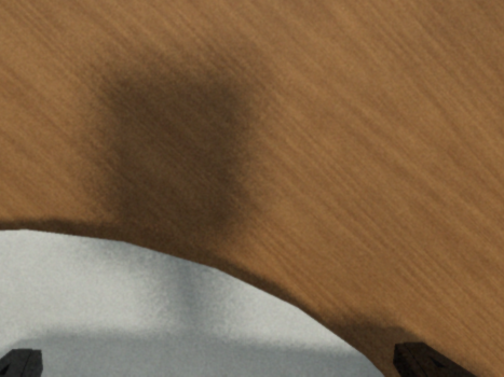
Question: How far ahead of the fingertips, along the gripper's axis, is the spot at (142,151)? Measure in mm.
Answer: roughly 15 mm

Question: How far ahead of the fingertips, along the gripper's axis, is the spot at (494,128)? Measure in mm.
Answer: roughly 12 mm

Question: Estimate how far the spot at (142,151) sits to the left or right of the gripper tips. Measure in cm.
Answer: left 1.8 cm

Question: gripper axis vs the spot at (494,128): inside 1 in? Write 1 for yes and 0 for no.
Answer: 0

